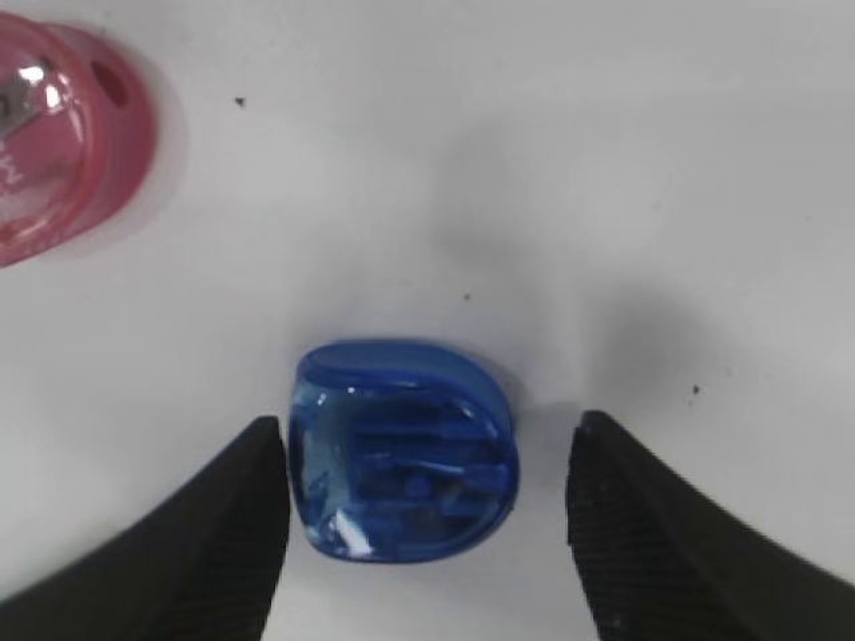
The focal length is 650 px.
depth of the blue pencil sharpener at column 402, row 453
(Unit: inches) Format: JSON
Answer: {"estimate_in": 4.4}
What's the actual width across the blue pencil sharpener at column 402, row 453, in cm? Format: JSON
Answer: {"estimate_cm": 4.0}
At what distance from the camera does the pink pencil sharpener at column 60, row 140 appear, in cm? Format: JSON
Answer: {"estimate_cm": 10.4}
